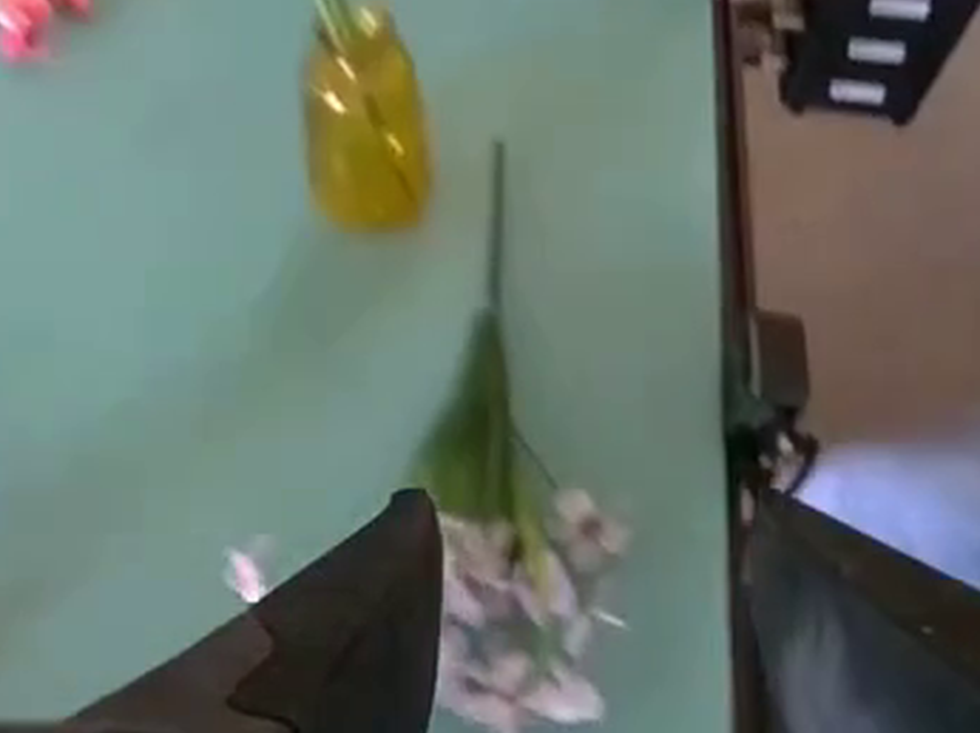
Question: Lateral shift needed to align the end effector with the yellow vase?
Answer: left: 8.1 centimeters

Question: What forward distance along the tool axis separates the fingertips from the yellow vase?
Answer: 34.8 centimeters

